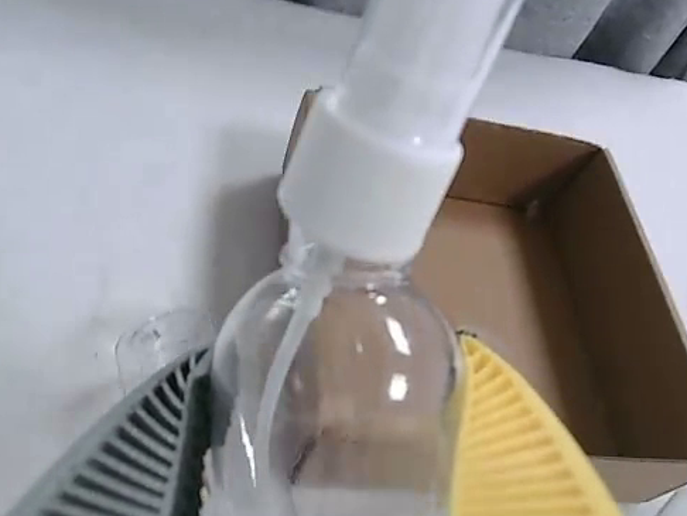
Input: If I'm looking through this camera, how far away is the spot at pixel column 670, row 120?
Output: 466mm
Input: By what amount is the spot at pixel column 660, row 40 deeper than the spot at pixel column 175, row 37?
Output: 140mm
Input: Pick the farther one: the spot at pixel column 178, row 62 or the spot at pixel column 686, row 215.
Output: the spot at pixel column 686, row 215
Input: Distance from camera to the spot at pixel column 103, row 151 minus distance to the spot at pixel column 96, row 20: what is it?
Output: -58mm
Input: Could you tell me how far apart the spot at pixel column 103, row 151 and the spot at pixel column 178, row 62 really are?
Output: 85mm
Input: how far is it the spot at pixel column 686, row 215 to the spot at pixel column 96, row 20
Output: 375mm
